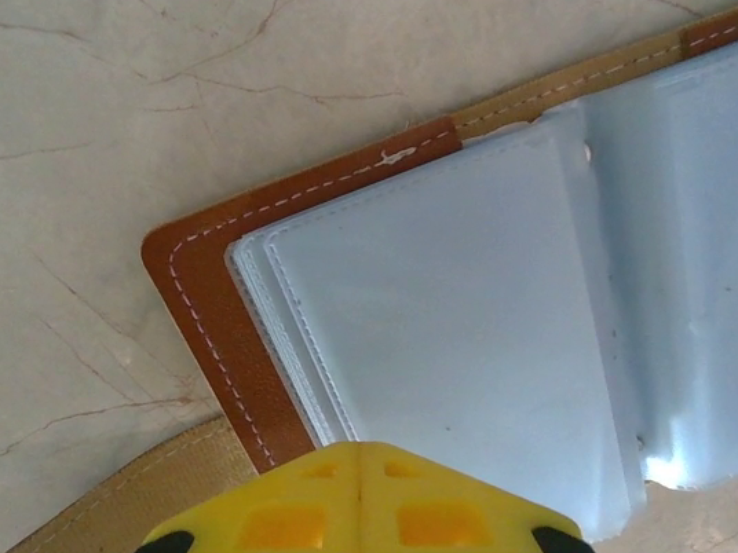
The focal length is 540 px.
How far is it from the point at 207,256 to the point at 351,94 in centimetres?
3.7

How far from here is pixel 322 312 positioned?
96 mm

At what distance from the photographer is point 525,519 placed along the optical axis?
6.5 centimetres

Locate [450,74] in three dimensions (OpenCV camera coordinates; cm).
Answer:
(1.4, -3.5, 9.4)

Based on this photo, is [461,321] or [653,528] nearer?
[461,321]

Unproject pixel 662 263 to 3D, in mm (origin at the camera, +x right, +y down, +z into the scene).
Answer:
(55, -2, 102)

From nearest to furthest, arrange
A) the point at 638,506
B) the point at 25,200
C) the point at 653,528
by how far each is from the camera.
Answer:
the point at 25,200 → the point at 638,506 → the point at 653,528

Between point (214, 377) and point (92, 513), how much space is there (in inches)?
1.61

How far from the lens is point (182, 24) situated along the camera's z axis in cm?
8.3

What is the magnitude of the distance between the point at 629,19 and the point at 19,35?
4.01 inches

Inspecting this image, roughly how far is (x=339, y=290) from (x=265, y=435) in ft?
0.112

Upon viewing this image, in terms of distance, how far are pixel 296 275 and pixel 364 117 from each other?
0.030 metres

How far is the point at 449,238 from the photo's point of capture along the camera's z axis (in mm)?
94

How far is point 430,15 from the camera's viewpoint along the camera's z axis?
90 millimetres

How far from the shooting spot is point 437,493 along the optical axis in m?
0.072

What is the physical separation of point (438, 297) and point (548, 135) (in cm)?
3.3

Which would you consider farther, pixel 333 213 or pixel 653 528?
pixel 653 528

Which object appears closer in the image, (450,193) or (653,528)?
(450,193)

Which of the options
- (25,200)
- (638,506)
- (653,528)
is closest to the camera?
(25,200)

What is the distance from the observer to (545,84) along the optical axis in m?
0.097

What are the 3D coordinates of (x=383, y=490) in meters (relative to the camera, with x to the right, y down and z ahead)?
(0.002, 0.029, 0.073)

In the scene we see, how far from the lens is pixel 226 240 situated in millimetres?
92

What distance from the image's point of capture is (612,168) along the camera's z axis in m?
0.097
